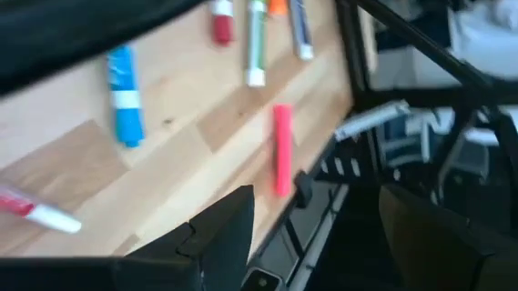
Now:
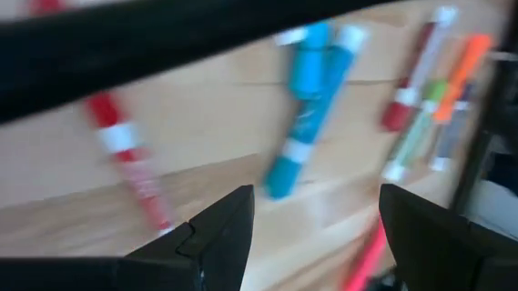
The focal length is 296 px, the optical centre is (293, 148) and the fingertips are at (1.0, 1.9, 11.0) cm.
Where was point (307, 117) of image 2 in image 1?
[116, 67]
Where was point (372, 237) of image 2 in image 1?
[278, 137]
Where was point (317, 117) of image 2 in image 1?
[125, 63]
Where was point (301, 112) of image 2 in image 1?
[107, 64]
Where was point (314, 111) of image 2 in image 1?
[119, 59]
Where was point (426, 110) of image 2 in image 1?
[256, 11]
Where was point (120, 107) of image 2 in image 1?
out of view
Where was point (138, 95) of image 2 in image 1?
out of view
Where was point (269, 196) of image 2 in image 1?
[126, 147]
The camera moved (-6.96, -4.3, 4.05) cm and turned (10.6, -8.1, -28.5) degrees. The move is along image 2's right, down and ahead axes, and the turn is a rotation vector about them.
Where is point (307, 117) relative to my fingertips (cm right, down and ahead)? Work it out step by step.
Same point in image 1: (116, 67)
Lens distortion: small
Corrected for the turn = (116, 67) rotated by (-10.6, 8.1, 28.5) degrees = (214, 68)
Shift in x = 214 - 307 = -93 px
Pixels from centre = 214 - 293 = -79 px
Depth = (focal length · move right - pixels from centre · move ahead) / shift = (296 · (-6.96) - (-79) · 4.05) / (-93) = (-2060.16 - (-319.95)) / (-93) = -1740.21 / (-93) = 18.7 cm
Right of the camera = (x - centre x) · depth / focal length = (307 - 293) · 18.7 / 296 = 0.9 cm
Down from the camera = (y - centre y) · depth / focal length = (117 - 148) · 18.7 / 296 = -2.0 cm
From the fingertips = (right, down, depth) - fingertips = (0.9, -2.0, 18.7) - (1.0, 1.9, 11.0) = (-0.1, -3.9, 7.7) cm
Between the fingers? no
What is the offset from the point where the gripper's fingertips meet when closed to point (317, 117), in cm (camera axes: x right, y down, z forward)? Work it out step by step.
Same point in image 1: (125, 63)
Lens distortion: small
Corrected for the turn = (125, 63) rotated by (-10.6, 8.1, 28.5) degrees = (223, 69)
Shift in x = 223 - 317 = -94 px
Pixels from centre = 223 - 293 = -70 px
Depth = (focal length · move right - pixels from centre · move ahead) / shift = (296 · (-6.96) - (-70) · 4.05) / (-94) = (-2060.16 - (-283.5)) / (-94) = -1776.66 / (-94) = 18.9 cm
Right of the camera = (x - centre x) · depth / focal length = (317 - 293) · 18.9 / 296 = 1.5 cm
Down from the camera = (y - centre y) · depth / focal length = (117 - 148) · 18.9 / 296 = -2.0 cm
From the fingertips = (right, down, depth) - fingertips = (1.5, -2.0, 18.9) - (1.0, 1.9, 11.0) = (0.5, -3.9, 7.9) cm
Between the fingers? no
